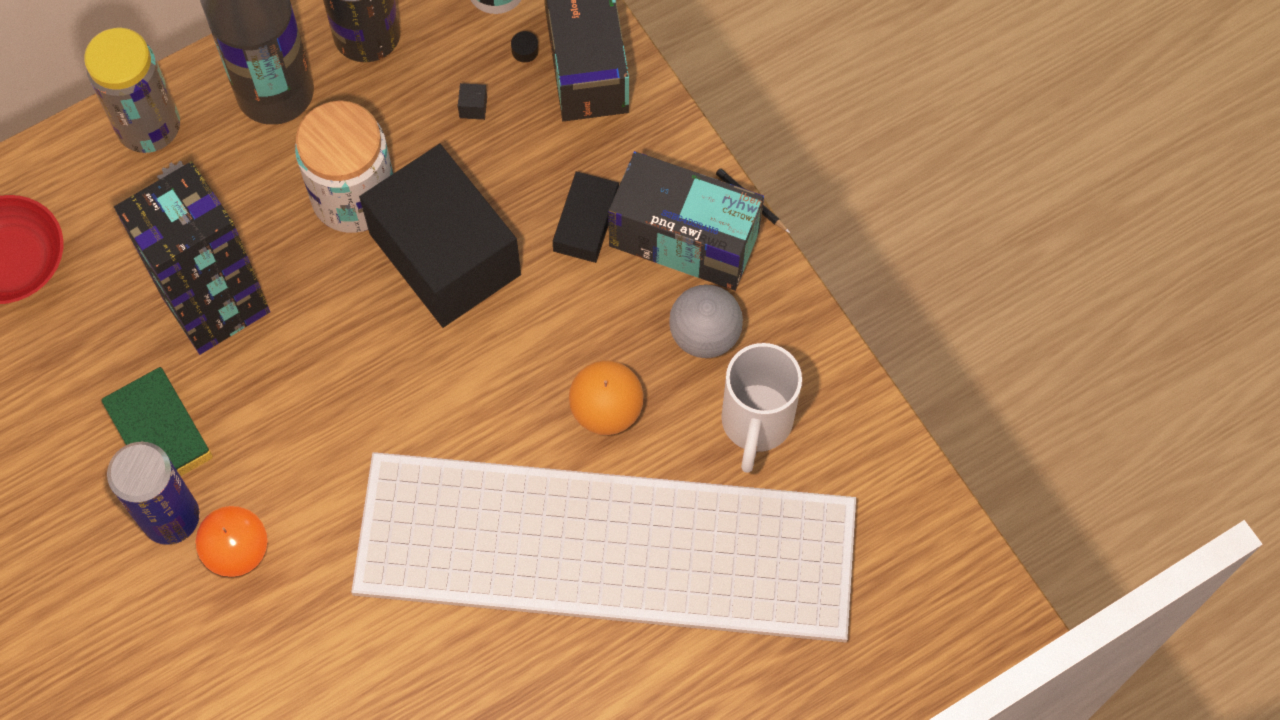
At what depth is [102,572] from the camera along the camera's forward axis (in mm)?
1852

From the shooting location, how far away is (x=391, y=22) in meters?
1.998

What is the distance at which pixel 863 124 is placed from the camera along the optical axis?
8.927 ft

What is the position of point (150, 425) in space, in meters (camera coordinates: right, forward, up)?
(-0.437, 1.875, -0.059)

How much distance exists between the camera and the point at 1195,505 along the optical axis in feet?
8.316

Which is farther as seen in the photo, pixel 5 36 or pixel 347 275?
pixel 5 36

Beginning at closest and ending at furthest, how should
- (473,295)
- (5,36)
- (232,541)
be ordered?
(232,541) < (473,295) < (5,36)

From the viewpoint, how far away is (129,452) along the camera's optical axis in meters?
1.751

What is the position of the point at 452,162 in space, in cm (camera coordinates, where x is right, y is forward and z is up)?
(-17.0, 190.7, 17.9)

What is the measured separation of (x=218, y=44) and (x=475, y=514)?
485 mm

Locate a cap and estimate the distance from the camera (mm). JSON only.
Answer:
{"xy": [524, 46], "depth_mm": 2028}

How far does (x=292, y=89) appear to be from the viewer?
1.970 metres

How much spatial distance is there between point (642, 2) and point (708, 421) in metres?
1.029

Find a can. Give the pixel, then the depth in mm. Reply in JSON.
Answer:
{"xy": [153, 493], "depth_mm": 1740}

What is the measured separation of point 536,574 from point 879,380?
36.2 centimetres

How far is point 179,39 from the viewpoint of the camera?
253.7cm

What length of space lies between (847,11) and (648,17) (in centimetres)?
26.4

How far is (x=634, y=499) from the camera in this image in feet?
6.104
